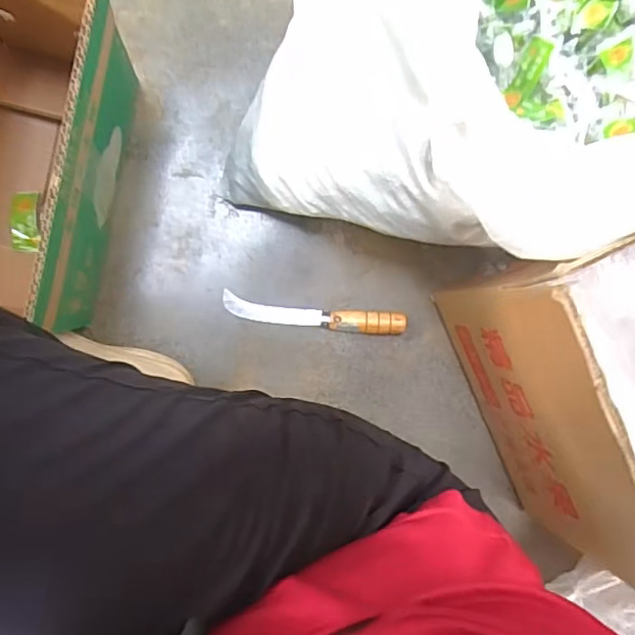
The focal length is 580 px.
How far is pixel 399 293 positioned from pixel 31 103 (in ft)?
1.429

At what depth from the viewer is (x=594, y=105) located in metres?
0.503

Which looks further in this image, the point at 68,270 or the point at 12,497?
the point at 68,270

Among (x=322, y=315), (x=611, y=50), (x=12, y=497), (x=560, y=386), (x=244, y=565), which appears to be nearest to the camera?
(x=12, y=497)

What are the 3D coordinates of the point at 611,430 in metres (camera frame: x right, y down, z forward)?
(0.204, 0.079, 0.403)

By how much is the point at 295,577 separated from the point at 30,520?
135mm

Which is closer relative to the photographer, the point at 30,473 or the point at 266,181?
the point at 30,473

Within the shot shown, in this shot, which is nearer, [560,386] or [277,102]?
[560,386]

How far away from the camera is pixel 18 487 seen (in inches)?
8.84

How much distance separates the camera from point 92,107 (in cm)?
45.0

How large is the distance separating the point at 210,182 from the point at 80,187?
19.1 centimetres

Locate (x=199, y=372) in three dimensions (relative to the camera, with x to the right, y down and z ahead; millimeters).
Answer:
(-127, 59, 624)

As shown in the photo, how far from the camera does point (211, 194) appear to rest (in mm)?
629

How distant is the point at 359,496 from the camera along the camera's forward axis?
0.334 m

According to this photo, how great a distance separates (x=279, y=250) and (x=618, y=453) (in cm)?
38.2

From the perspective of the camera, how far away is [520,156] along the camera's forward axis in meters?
0.437

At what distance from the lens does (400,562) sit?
12.72 inches

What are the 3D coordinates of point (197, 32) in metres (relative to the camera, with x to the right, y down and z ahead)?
(-0.128, -0.305, 0.618)

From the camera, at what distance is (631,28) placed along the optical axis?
52.1cm

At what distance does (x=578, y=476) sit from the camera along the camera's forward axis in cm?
48.7

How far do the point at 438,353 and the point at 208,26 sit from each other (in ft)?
1.435

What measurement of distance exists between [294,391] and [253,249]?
16.3 centimetres

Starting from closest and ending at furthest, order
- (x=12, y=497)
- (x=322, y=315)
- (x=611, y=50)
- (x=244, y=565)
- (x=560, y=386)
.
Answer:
(x=12, y=497) → (x=244, y=565) → (x=560, y=386) → (x=611, y=50) → (x=322, y=315)
